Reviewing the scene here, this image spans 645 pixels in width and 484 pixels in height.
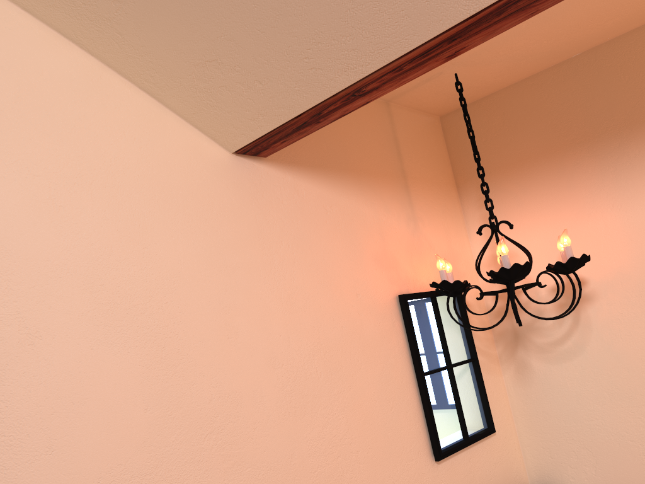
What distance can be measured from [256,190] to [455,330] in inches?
44.0

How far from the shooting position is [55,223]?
1.33 m

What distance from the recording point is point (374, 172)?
2.29 m

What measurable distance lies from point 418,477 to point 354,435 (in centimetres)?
37

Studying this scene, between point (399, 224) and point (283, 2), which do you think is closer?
point (283, 2)

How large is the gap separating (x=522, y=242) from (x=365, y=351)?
100 cm

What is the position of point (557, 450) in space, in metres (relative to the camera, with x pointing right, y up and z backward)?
(1.03, -0.82, -2.45)

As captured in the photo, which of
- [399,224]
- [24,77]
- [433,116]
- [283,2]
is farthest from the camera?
[433,116]

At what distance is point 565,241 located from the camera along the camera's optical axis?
193 cm

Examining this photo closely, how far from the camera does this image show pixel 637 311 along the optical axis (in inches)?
86.2

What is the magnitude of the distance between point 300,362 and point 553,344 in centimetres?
126

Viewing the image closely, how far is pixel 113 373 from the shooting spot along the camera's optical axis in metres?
1.34

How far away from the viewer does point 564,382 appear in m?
2.41

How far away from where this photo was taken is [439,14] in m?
1.20

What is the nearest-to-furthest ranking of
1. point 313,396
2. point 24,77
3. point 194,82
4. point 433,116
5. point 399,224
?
point 24,77
point 194,82
point 313,396
point 399,224
point 433,116

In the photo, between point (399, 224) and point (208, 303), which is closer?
point (208, 303)

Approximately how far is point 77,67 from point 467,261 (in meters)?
1.83

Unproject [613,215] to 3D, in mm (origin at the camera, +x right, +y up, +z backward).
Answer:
(1167, 195, -2240)

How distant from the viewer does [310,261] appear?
190cm

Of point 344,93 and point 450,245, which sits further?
point 450,245

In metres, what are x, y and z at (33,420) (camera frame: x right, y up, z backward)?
(-0.62, -0.34, -1.20)

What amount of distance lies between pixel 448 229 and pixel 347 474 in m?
1.25

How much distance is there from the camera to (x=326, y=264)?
1.95 metres
